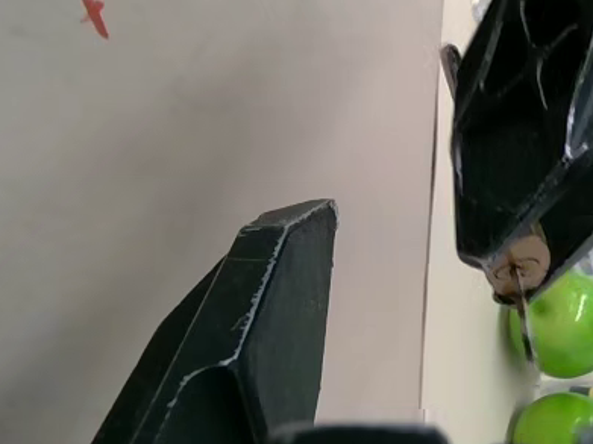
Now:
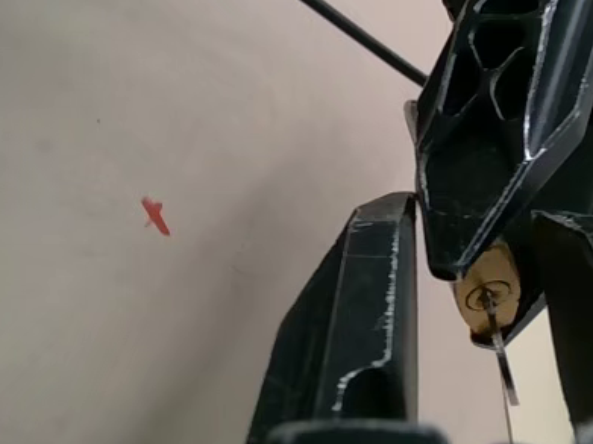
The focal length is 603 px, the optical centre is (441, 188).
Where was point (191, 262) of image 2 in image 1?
[128, 75]
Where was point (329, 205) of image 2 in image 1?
[287, 58]
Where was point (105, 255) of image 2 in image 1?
[31, 40]
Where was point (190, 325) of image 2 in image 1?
[117, 138]
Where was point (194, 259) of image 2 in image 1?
[132, 73]
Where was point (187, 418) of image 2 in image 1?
[99, 231]
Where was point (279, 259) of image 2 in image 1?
[224, 98]
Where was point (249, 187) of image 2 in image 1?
[204, 15]
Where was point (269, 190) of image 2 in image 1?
[225, 24]
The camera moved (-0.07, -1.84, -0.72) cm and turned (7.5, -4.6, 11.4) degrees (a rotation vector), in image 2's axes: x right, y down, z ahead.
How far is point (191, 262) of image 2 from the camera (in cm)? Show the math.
Same point in image 1: (128, 75)
Lens distortion: small
With the camera's turn undone = (128, 75) rotated by (-7.5, 4.6, -11.4) degrees = (182, 214)
Disparity in y = 214 − 262 = -48 px
Pixels from centre = 214 − 188 = 26 px
Depth = (focal length × move down − pixels from centre × move ahead) ÷ disparity = (603 × (-1.84) − 26 × (-0.72)) ÷ (-48) = (-1109.52 − (-18.72)) ÷ (-48) = -1090.8 ÷ (-48) = 22.7 cm
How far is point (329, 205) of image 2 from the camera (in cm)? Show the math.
Same point in image 1: (287, 58)
Lens distortion: small
With the camera's turn undone = (287, 58) rotated by (-7.5, 4.6, -11.4) degrees = (325, 167)
Disparity in y = 167 − 205 = -38 px
Pixels from centre = 167 − 188 = -21 px
Depth = (focal length × move down − pixels from centre × move ahead) ÷ disparity = (603 × (-1.84) − (-21) × (-0.72)) ÷ (-38) = (-1109.52 − 15.12) ÷ (-38) = -1124.64 ÷ (-38) = 29.6 cm
